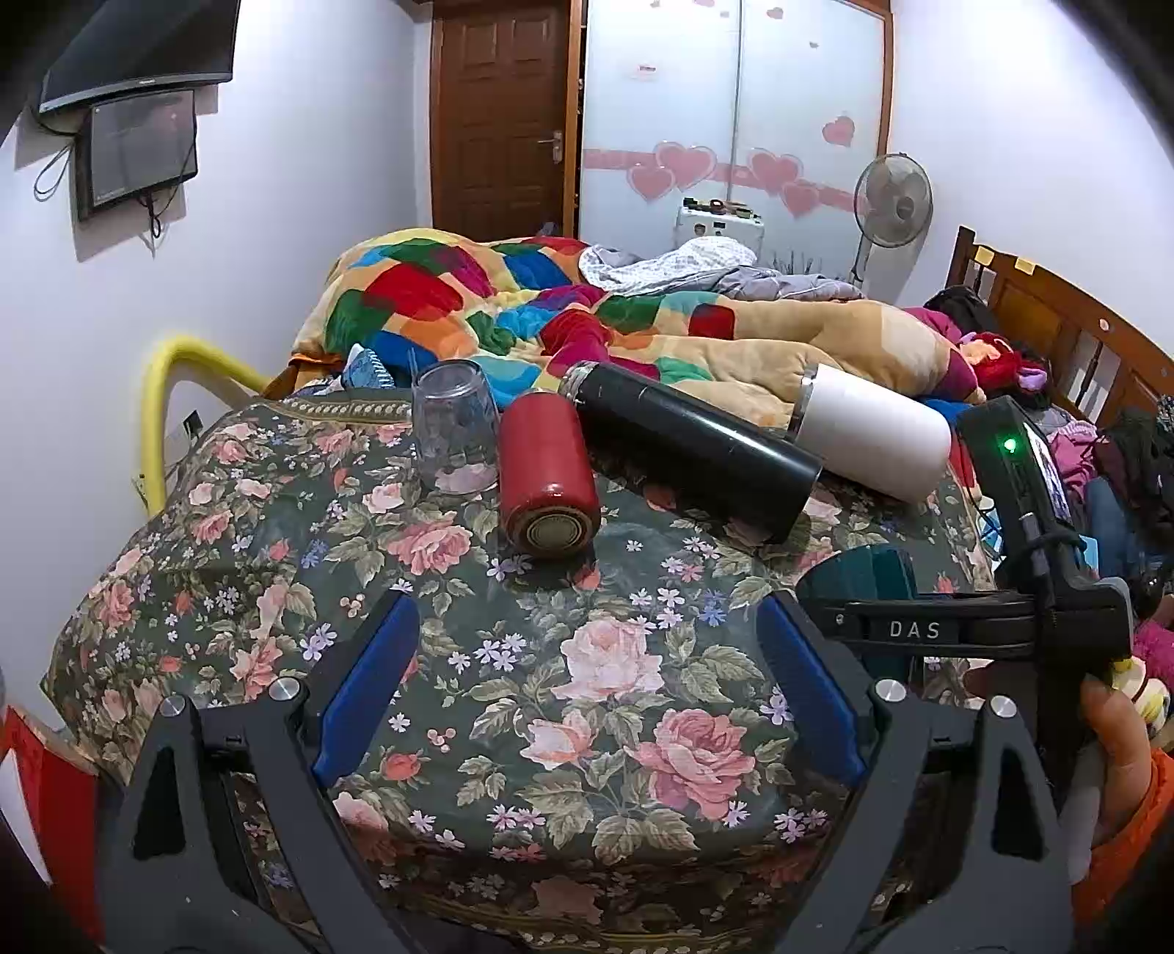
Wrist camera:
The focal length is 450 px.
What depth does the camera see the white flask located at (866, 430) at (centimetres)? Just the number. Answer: 30.0
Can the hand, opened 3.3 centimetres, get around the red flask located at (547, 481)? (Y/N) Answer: N.
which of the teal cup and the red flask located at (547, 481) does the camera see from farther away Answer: red flask
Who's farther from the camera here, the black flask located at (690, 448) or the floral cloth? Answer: black flask
